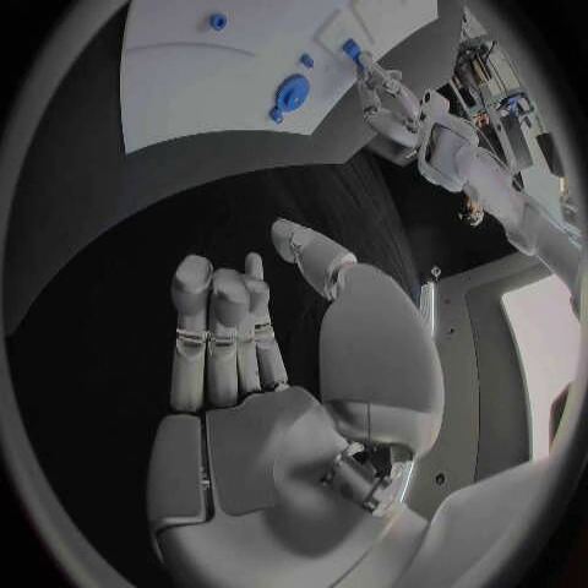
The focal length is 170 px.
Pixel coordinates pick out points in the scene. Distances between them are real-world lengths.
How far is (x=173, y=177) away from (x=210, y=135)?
0.264 ft

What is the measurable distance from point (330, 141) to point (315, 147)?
5.6 cm

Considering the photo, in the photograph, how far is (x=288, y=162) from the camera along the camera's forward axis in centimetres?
41.0

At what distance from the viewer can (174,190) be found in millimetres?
225

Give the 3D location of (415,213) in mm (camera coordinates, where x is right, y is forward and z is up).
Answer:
(2455, 2514, 1229)

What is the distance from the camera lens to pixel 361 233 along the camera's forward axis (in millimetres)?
1346

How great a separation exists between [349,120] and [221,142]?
1.238ft

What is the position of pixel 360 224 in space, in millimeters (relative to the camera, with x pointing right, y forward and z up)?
(643, 1358, 490)

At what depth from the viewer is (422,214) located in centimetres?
245.1

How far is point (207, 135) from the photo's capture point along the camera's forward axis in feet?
0.596

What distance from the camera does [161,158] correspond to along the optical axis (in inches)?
6.17

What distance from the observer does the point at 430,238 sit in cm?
250.1

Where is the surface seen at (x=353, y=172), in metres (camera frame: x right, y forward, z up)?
(0.653, 1.437, 0.982)

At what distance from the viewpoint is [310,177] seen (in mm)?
989

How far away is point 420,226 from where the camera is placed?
8.320ft

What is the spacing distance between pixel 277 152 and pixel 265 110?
5.74 inches

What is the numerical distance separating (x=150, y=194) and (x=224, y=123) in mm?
146
